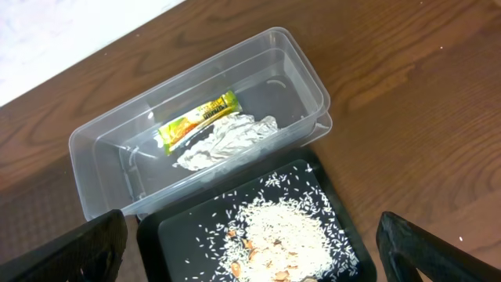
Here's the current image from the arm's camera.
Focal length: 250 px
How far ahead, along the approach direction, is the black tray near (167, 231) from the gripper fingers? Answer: It's 0.213 metres.
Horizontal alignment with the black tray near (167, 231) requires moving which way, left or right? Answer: Confirmed: left.
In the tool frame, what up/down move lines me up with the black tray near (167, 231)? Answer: You'd move 0.209 metres down.
